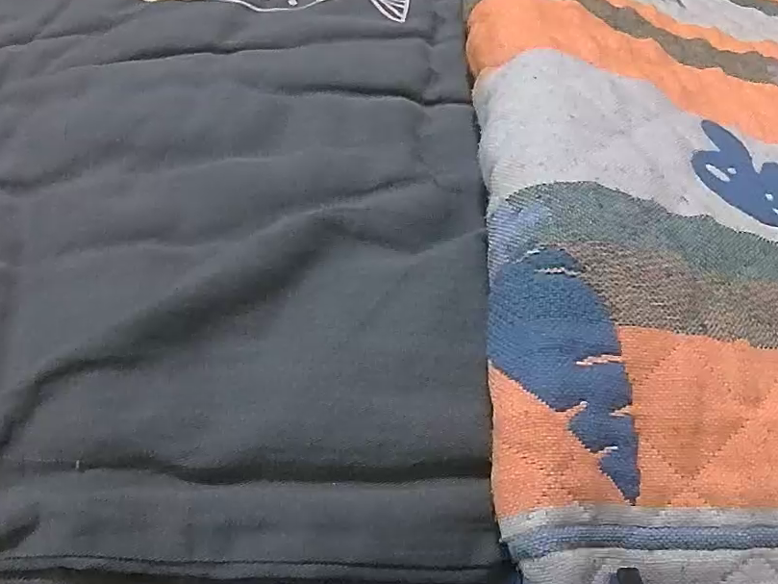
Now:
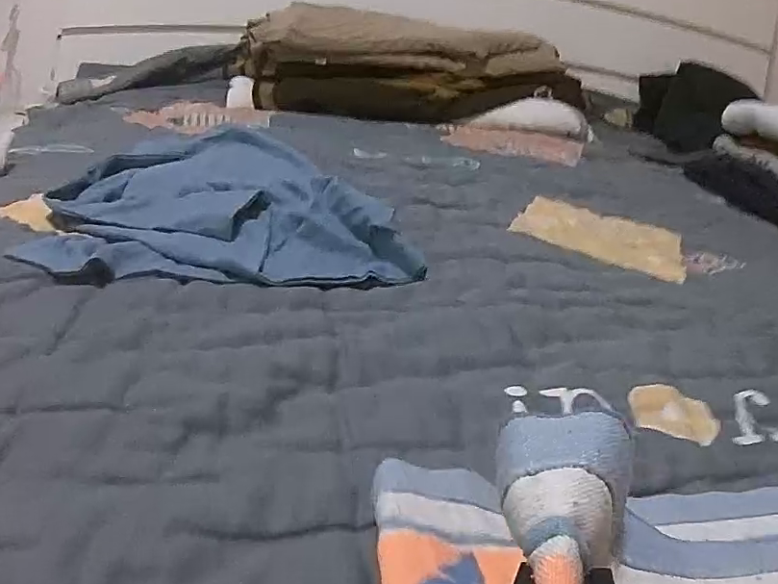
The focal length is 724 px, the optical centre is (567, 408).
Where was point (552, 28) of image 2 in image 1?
out of view
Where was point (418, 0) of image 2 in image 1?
out of view
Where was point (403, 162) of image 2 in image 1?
out of view
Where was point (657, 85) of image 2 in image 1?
out of view
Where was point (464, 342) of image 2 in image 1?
out of view
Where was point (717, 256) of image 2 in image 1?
out of view
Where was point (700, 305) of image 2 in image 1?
out of view
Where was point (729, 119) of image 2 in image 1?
out of view
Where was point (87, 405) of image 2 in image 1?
out of view
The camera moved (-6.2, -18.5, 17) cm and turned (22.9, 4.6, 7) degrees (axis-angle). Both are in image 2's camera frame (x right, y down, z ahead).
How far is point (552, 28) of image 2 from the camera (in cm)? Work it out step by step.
Same point in image 1: out of view, so can't triangulate
Estimated depth ≈ 146.4 cm
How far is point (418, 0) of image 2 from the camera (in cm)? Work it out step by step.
Same point in image 1: out of view, so can't triangulate
Estimated depth ≈ 134.5 cm
